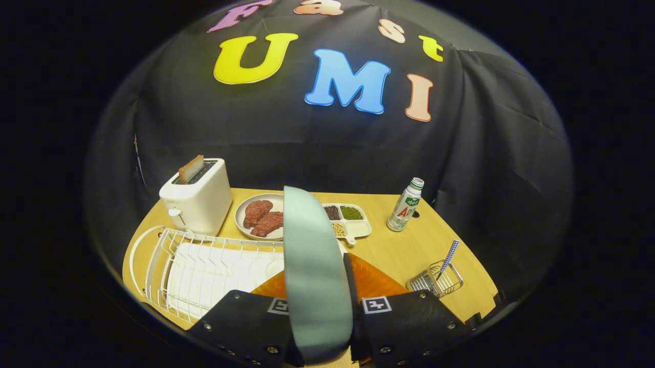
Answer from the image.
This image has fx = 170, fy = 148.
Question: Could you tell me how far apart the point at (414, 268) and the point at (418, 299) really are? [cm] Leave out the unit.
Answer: 39.2

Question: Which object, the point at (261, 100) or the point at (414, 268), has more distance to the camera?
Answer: point at (261, 100)

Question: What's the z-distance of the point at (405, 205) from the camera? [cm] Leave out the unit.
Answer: 44.5

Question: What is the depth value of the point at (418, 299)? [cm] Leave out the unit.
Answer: 6.1

